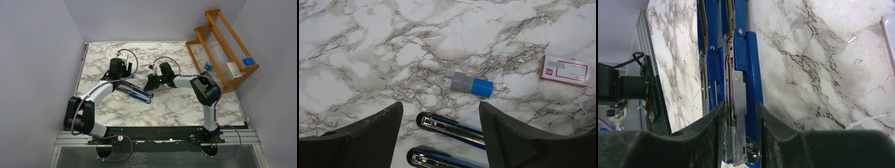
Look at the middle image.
### Which way is the blue cap near (472, 85) from the fingertips, left or right, and how far, in mm?
45 right

### What side-to-side motion aligns the claw with the red label near (565, 70), in mm?
193 right

